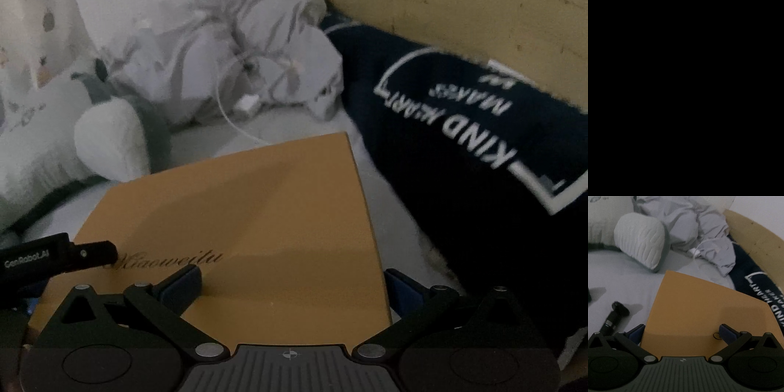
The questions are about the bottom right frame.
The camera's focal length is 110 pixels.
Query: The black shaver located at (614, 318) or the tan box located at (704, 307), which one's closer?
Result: tan box
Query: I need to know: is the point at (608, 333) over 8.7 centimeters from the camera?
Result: Yes.
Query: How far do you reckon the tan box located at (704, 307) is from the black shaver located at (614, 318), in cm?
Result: 20.3
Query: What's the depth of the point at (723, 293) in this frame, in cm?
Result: 19.9
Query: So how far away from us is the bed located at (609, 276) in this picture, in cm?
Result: 31.7
